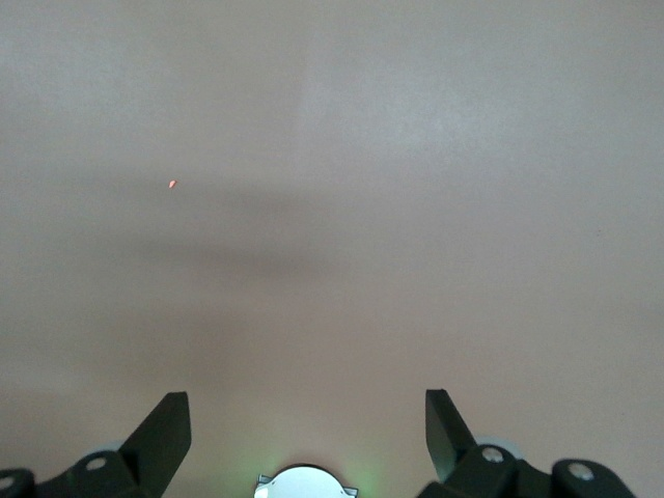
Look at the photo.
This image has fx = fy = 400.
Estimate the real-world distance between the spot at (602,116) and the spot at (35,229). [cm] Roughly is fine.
87 cm

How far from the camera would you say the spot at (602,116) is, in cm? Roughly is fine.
56 cm

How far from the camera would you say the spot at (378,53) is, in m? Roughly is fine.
0.55 m

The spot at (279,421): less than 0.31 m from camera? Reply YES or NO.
NO

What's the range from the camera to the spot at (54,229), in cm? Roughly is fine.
63 cm

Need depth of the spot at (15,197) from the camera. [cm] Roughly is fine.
62 cm

